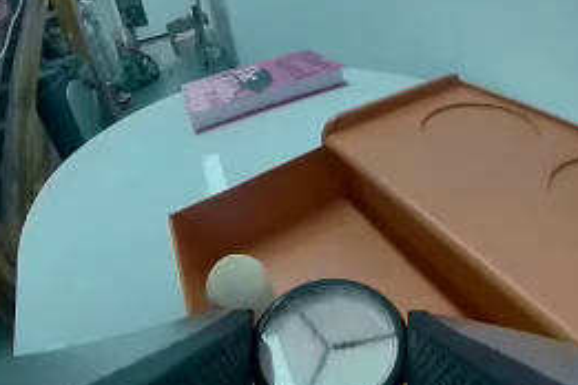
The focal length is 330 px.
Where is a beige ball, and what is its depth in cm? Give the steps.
Pixel: (238, 282)
Endpoints: (207, 278), (273, 288)
Size in the image = √((273 − 207)² + (288 − 278)²) = 67 px
Actual size ≈ 3.5 cm
Depth = focal length × actual size ÷ size in the image = 330 × 3.5 ÷ 67 = 17.2 cm
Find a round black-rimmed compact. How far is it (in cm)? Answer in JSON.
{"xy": [328, 359], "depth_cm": 8.8}
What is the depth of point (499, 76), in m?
0.40
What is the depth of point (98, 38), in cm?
273.2
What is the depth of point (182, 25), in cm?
371.9
